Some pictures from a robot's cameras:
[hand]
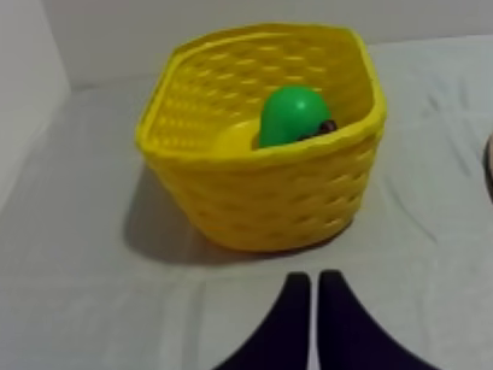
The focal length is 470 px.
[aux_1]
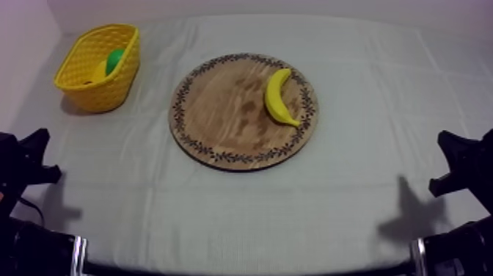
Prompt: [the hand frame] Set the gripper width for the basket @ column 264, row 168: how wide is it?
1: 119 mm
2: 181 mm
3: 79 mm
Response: 2

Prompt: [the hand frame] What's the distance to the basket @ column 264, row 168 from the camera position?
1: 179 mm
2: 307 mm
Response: 2

